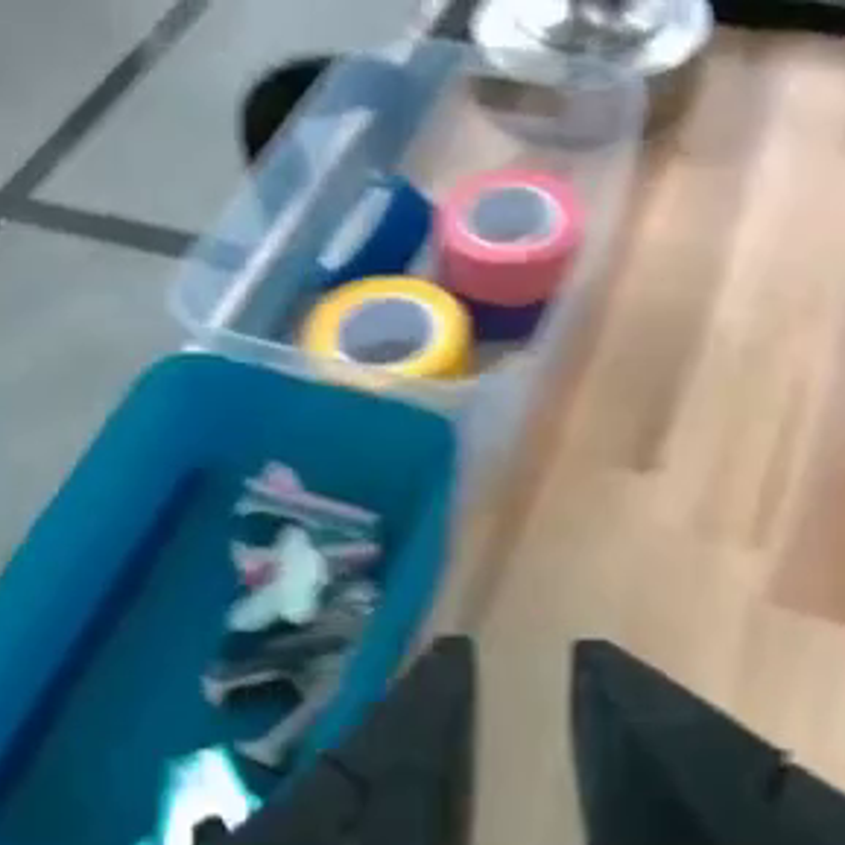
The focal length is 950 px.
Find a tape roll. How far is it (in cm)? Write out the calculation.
Position in the image: (390, 323)
Edges: (305, 328), (469, 328)
Apparent size = 469 − 305 = 164 px
Actual size ≈ 6.5 cm
Depth = focal length × actual size / apparent size = 950 × 6.5 / 164 = 37.7 cm
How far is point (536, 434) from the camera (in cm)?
40.4
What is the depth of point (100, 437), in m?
0.338
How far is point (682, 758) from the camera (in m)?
0.075
